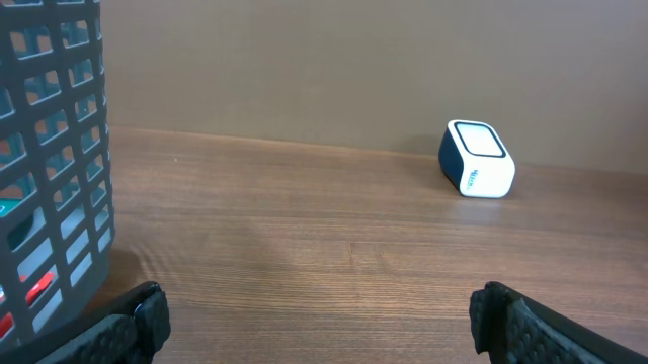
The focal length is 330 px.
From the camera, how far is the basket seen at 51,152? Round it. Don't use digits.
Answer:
Nineteen centimetres
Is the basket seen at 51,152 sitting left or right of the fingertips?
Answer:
Left
